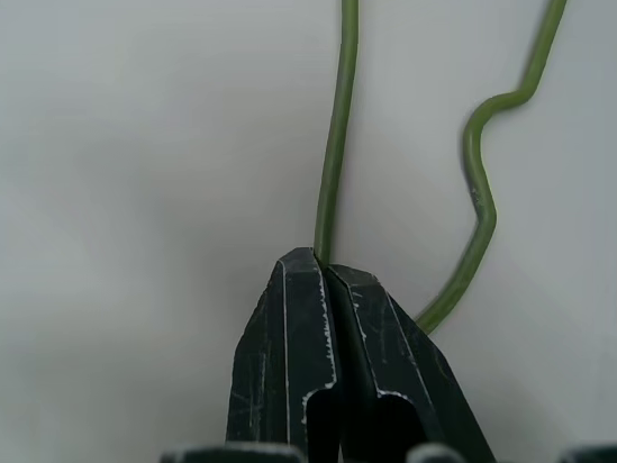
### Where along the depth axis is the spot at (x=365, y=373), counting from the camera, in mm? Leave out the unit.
61

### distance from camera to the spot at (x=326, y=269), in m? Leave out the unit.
0.09

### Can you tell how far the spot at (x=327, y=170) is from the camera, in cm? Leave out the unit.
11

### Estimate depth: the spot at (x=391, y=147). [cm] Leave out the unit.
11

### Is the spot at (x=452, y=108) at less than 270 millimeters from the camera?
Yes.

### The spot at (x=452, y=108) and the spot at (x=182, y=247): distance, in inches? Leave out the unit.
3

